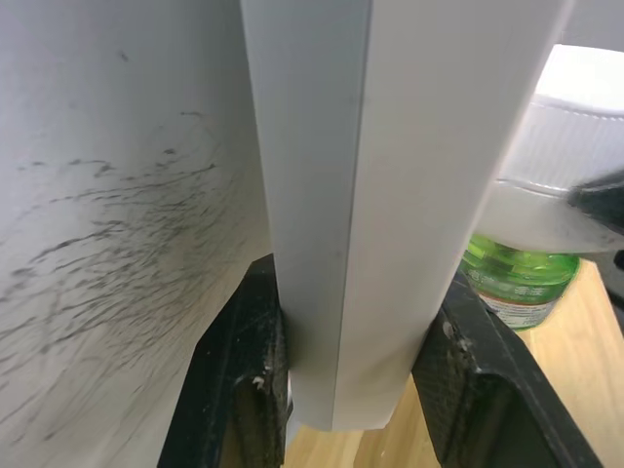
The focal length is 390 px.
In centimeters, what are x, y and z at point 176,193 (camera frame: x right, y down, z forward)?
(-2.7, -0.8, 8.0)

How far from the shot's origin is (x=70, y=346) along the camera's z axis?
0.07m

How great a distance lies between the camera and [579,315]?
0.42 meters

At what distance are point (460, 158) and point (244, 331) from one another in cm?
4.2

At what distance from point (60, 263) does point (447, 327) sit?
0.215 ft

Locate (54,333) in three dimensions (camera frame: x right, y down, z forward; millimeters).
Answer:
(-46, 18, 68)

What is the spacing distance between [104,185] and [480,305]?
6.8cm

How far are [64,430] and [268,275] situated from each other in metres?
0.05

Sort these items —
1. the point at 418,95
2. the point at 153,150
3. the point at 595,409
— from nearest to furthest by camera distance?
the point at 418,95 < the point at 153,150 < the point at 595,409

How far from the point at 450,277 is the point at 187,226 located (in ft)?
0.18

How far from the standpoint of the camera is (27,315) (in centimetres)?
6.3

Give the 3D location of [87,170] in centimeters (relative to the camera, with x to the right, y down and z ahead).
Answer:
(-3.7, -1.0, 6.3)

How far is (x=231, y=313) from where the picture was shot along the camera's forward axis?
0.07 metres

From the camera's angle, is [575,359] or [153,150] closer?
[153,150]

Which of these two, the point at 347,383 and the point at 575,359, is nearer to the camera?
the point at 347,383

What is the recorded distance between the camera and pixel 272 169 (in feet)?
0.17

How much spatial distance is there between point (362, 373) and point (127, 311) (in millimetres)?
50

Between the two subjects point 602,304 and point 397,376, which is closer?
point 397,376

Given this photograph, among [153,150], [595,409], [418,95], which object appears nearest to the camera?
[418,95]

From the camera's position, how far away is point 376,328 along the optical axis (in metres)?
0.07

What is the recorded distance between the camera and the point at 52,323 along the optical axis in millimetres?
67

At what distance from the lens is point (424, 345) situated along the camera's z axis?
0.07 m

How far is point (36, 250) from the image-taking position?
6.1cm
